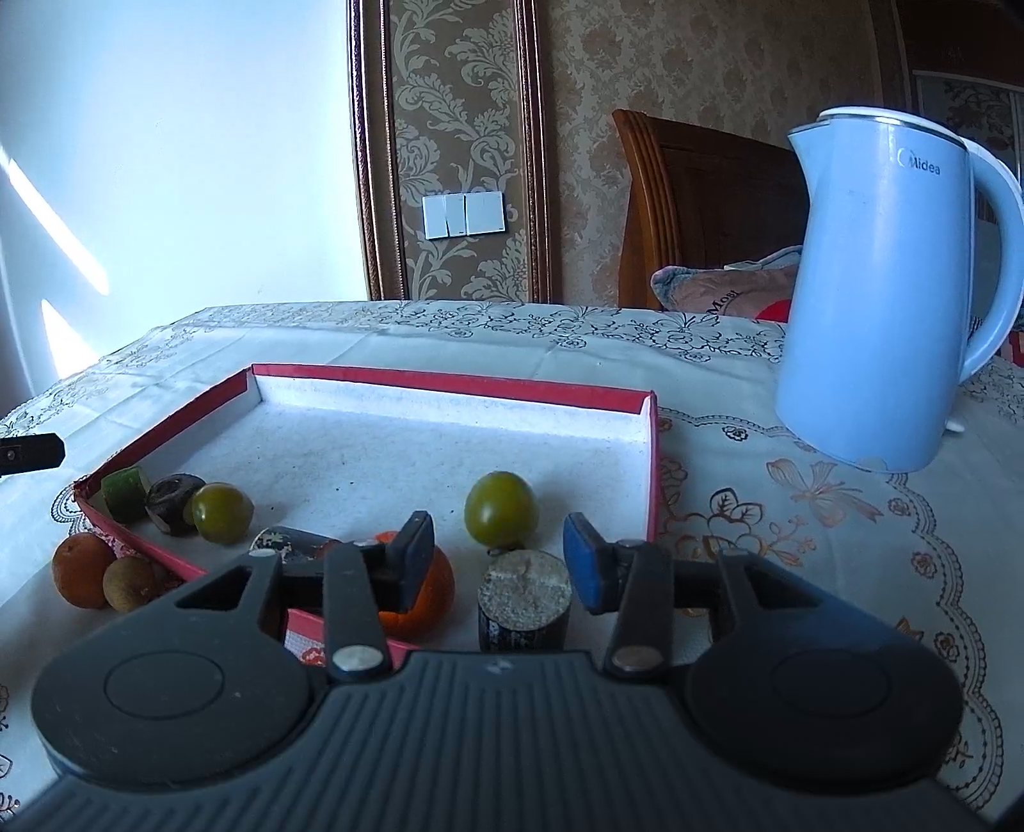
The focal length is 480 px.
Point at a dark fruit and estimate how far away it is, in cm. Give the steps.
Pixel: (499, 515)
Edges: (464, 509), (538, 509)
Apparent span = 538 − 464 = 74 px
Real span ≈ 3.3 cm
Depth = focal length × real span / apparent span = 480 × 3.3 / 74 = 21.4 cm
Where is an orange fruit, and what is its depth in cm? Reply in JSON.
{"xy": [435, 599], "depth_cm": 16.4}
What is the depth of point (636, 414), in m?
0.279
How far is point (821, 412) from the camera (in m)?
0.266
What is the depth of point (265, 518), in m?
0.241
